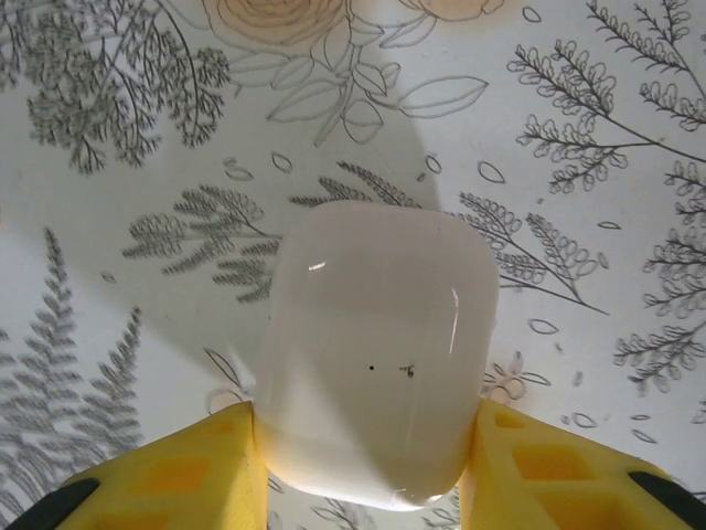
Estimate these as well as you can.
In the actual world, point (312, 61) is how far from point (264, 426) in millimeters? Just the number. 80
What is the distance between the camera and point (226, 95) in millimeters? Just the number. 99
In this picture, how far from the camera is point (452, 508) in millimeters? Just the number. 75
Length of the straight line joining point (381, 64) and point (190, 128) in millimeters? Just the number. 47
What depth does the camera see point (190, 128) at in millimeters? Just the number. 100
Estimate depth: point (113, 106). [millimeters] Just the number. 100
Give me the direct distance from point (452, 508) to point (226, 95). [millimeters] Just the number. 98
